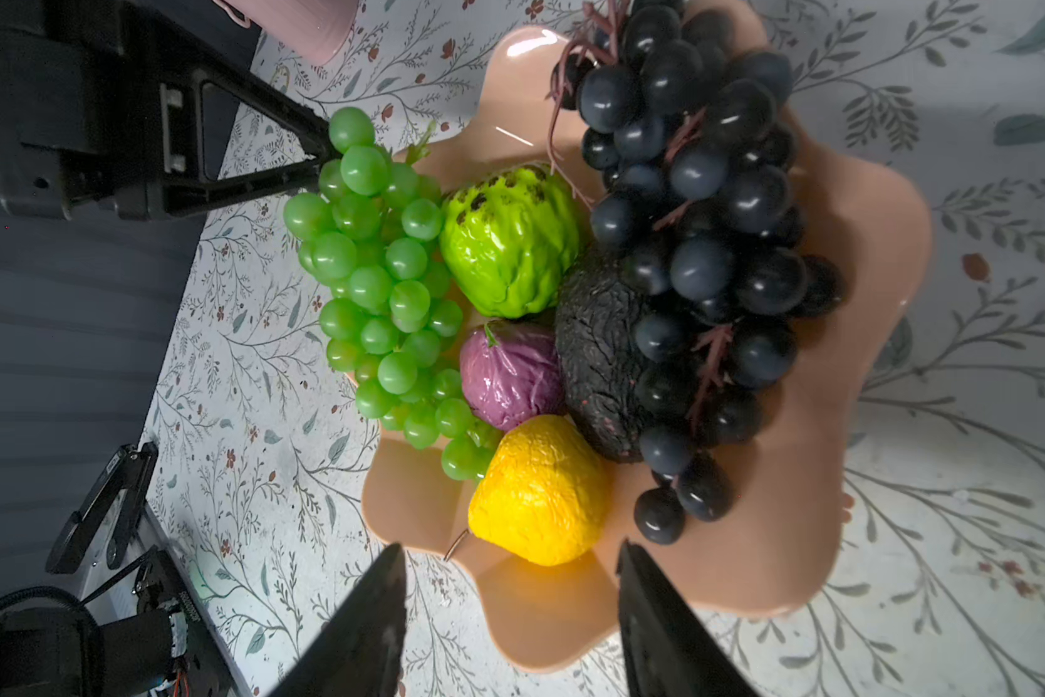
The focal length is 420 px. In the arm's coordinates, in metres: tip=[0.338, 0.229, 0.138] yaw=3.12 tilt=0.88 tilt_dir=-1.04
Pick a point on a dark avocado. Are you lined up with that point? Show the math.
Dark avocado: pixel (601, 307)
Where the gripper would land if lowered vertically: (637, 519)
Gap right in the picture ~ -0.003 m
Gap up in the picture ~ 0.076 m
Picture right, in the arm's axes = (cos(yaw), sin(yaw)) = (cos(3.12), sin(3.12)) = (-1.000, 0.022)
Picture up, in the arm's axes = (-sin(yaw), cos(yaw)) = (-0.022, -1.000)
Move = gap right * picture right + gap up * picture up = -0.003 * (-1.000, 0.022) + 0.076 * (-0.022, -1.000) = (0.001, -0.076) m
New position = tip + move = (0.338, 0.229) + (0.001, -0.076) = (0.339, 0.153) m
Length of the move = sqrt(0.001**2 + (-0.076)**2) = 0.076 m
Lined up (within 0.02 m)? 0.076 >= 0.02, so no
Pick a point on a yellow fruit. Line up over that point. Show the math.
Yellow fruit: pixel (542, 497)
Where the gripper would land if lowered vertically: (637, 519)
Gap right in the picture ~ -0.026 m
Gap up in the picture ~ 0.008 m
Picture right, in the arm's axes = (cos(yaw), sin(yaw)) = (cos(3.12), sin(3.12)) = (-1.000, 0.022)
Picture up, in the arm's axes = (-sin(yaw), cos(yaw)) = (-0.022, -1.000)
Move = gap right * picture right + gap up * picture up = -0.026 * (-1.000, 0.022) + 0.008 * (-0.022, -1.000) = (0.026, -0.009) m
New position = tip + move = (0.338, 0.229) + (0.026, -0.009) = (0.364, 0.220) m
Length of the move = sqrt(0.026**2 + (-0.009)**2) = 0.028 m
Already lined up (within 0.02 m)? 0.028 >= 0.02, so no
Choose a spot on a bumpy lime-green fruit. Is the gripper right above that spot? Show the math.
Bumpy lime-green fruit: pixel (509, 236)
Where the gripper would land if lowered vertically: (637, 519)
Gap right in the picture ~ -0.033 m
Gap up in the picture ~ 0.103 m
Picture right, in the arm's axes = (cos(yaw), sin(yaw)) = (cos(3.12), sin(3.12)) = (-1.000, 0.022)
Picture up, in the arm's axes = (-sin(yaw), cos(yaw)) = (-0.022, -1.000)
Move = gap right * picture right + gap up * picture up = -0.033 * (-1.000, 0.022) + 0.103 * (-0.022, -1.000) = (0.031, -0.104) m
New position = tip + move = (0.338, 0.229) + (0.031, -0.104) = (0.369, 0.125) m
Length of the move = sqrt(0.031**2 + (-0.104)**2) = 0.109 m
Lined up (within 0.02 m)? 0.109 >= 0.02, so no
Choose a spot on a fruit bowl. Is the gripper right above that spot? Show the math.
Fruit bowl: pixel (751, 563)
Where the gripper would land if lowered vertically: (637, 519)
Gap right in the picture ~ 0.040 m
Gap up in the picture ~ -0.005 m
Picture right, in the arm's axes = (cos(yaw), sin(yaw)) = (cos(3.12), sin(3.12)) = (-1.000, 0.022)
Picture up, in the arm's axes = (-sin(yaw), cos(yaw)) = (-0.022, -1.000)
Move = gap right * picture right + gap up * picture up = 0.040 * (-1.000, 0.022) + (-0.005) * (-0.022, -1.000) = (-0.040, 0.006) m
New position = tip + move = (0.338, 0.229) + (-0.040, 0.006) = (0.298, 0.235) m
Length of the move = sqrt((-0.040)**2 + 0.006**2) = 0.040 m
Lined up (within 0.02 m)? 0.040 >= 0.02, so no
